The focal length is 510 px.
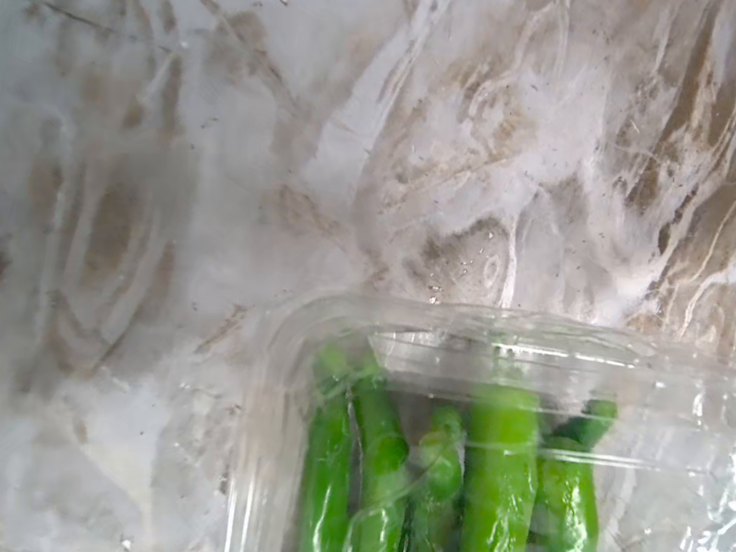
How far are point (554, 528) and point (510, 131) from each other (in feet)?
0.381

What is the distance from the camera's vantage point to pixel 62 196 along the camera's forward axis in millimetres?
142

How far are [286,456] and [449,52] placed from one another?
0.407 feet

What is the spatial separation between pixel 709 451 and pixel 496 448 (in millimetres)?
115

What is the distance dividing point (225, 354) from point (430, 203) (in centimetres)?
7.4

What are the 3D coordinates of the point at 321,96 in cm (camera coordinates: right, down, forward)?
(-1.2, -4.5, 14.7)

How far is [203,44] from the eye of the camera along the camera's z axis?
141 millimetres

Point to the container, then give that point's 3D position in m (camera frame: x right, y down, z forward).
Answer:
(684, 460), at (0.131, 0.072, 0.190)

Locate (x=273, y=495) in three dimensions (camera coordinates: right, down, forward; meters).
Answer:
(-0.030, 0.067, 0.164)

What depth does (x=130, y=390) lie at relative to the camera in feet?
0.499

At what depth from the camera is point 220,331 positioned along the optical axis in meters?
0.153

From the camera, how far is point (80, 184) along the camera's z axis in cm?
14.2

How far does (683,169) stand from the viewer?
0.168 meters

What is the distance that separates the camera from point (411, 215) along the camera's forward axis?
0.512 feet

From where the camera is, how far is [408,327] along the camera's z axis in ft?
0.531
